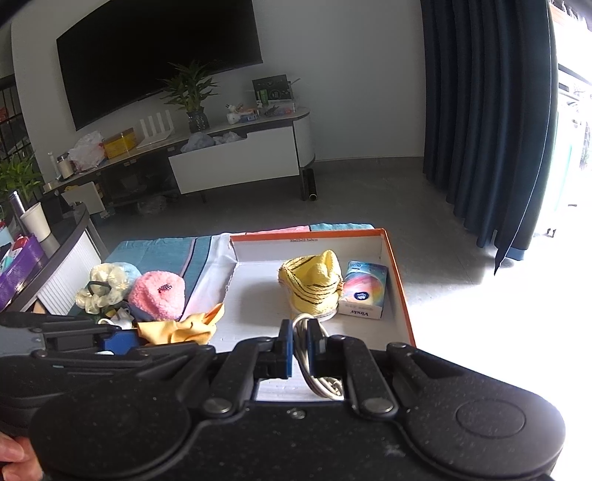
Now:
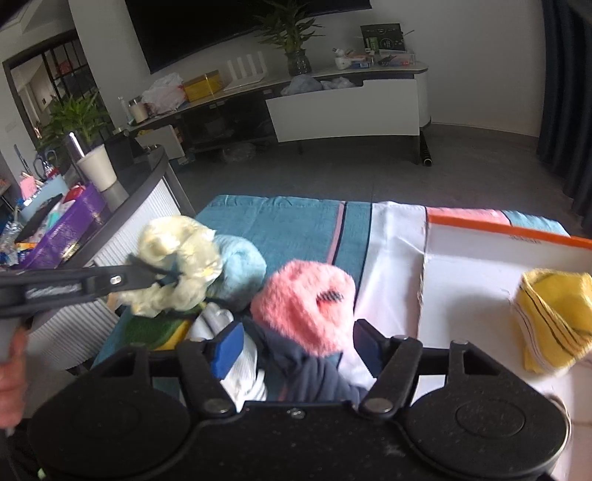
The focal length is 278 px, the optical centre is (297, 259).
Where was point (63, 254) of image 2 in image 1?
[16, 289]
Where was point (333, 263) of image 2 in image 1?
[183, 276]
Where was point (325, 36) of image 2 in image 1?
[219, 94]
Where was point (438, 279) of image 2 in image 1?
[242, 276]
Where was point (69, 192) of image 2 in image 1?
[16, 242]
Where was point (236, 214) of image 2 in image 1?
[132, 253]
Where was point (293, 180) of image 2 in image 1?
[196, 226]
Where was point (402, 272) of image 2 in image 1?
[222, 276]
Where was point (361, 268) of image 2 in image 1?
[198, 277]
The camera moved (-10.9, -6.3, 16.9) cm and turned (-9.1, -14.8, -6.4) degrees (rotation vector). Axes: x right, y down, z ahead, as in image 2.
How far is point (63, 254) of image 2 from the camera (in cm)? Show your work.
Match in image 1: (16, 289)
Lens distortion: too large to triangulate
Depth by eye: about 37.7 cm
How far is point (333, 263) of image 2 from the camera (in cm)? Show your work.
Match in image 1: (183, 276)
Lens distortion: too large to triangulate
Depth by eye: about 29.8 cm
